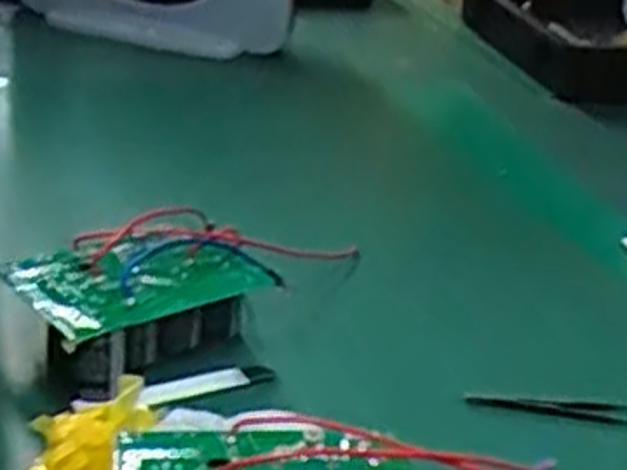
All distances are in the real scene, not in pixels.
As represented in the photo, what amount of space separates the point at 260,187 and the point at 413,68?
28.1cm

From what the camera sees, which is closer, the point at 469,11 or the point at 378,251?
the point at 378,251

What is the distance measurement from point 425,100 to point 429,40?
0.08m

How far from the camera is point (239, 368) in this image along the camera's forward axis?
0.76m

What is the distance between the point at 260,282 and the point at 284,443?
0.22 meters

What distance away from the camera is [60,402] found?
703 millimetres

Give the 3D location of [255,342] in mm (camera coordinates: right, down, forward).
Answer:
(-43, 78, 808)

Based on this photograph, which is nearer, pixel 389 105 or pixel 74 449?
pixel 74 449

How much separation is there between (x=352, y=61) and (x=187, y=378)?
85.6cm

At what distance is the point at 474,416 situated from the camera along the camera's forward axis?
0.76m

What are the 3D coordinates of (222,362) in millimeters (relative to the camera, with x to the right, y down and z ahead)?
(-64, 90, 777)

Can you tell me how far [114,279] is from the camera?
744mm

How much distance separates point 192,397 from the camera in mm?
733

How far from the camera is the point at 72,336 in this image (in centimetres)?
69.0

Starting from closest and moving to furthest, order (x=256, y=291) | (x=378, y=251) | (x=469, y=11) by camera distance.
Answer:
(x=256, y=291) → (x=378, y=251) → (x=469, y=11)

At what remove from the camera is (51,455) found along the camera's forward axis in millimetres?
635

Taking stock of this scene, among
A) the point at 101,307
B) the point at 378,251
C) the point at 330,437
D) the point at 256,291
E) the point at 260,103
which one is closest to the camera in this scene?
the point at 330,437

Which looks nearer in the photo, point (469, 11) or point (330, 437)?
point (330, 437)

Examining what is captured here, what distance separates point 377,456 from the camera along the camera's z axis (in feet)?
1.96

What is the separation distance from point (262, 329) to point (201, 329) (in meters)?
0.06

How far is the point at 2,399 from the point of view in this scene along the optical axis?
716 mm

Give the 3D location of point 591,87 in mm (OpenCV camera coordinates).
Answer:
(358, -190, 1417)

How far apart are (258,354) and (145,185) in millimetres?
676
